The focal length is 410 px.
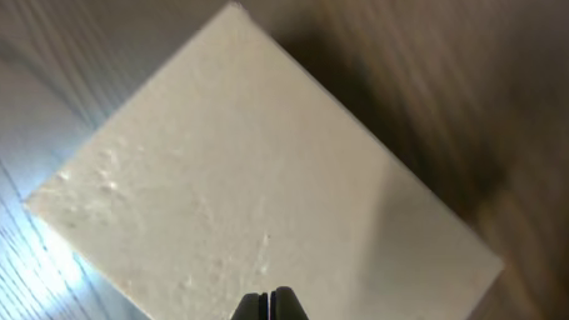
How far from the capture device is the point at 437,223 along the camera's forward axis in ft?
0.695

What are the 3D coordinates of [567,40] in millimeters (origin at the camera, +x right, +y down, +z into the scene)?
(213, -90, 316)

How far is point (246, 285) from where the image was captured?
0.611ft

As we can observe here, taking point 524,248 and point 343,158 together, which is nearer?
point 343,158

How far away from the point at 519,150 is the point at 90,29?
334 millimetres

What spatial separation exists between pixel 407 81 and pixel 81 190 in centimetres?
23.6

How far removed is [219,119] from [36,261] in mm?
210

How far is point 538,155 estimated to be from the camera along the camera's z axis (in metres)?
0.318

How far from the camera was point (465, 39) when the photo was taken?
1.020ft

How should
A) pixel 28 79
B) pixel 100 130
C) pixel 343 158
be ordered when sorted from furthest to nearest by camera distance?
pixel 28 79, pixel 343 158, pixel 100 130

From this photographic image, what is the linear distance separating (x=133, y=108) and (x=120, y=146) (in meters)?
0.019

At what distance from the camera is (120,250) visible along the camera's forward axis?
0.572 ft

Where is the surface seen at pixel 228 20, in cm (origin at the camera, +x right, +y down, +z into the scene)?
(-2.7, -6.7, 19.6)

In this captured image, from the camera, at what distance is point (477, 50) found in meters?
0.312

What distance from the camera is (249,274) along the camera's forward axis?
0.188 metres

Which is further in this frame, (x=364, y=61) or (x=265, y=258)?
(x=364, y=61)

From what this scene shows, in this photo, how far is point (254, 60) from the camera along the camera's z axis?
0.649ft

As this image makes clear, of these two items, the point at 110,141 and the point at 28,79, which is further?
the point at 28,79

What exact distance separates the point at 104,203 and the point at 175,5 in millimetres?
178

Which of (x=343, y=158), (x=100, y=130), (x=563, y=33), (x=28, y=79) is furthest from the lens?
(x=563, y=33)

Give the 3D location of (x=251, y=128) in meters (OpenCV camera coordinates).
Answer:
(-0.016, -0.015, 0.197)

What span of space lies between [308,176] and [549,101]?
229mm

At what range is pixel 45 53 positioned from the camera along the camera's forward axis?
29.0 centimetres
